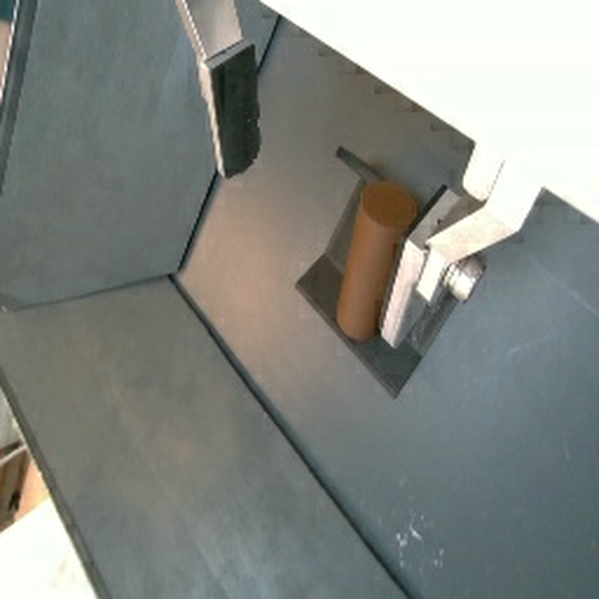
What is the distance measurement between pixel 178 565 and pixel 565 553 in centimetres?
33.6

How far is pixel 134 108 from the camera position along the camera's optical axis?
1.279ft

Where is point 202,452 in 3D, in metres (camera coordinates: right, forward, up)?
(-0.097, 0.392, -0.124)

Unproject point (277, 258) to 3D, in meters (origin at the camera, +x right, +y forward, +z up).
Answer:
(-0.017, 0.401, 0.034)

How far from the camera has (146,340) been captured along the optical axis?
0.442 meters

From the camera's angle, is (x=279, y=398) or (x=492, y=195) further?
(x=279, y=398)

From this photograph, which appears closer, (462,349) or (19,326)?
(462,349)

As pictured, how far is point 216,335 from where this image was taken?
454 millimetres

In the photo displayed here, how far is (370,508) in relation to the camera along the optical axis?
366 millimetres

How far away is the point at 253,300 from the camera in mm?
420

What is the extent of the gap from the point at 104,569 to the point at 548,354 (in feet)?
1.391

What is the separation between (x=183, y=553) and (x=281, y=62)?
38.8 cm

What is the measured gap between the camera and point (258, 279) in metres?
0.415

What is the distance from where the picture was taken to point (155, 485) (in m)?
0.380

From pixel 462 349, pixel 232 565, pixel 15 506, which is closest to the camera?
pixel 462 349

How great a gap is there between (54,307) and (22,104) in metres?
0.182

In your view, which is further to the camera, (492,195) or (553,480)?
(553,480)

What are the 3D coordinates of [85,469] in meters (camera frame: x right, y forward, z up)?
(-0.221, 0.386, -0.136)

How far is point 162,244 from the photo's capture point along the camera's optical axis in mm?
453

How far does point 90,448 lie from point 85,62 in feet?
0.998

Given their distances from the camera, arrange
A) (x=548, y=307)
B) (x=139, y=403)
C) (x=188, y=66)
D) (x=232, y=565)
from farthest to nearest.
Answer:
(x=139, y=403) > (x=188, y=66) > (x=232, y=565) > (x=548, y=307)

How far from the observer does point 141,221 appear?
43.8 cm

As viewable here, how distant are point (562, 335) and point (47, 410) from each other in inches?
20.04
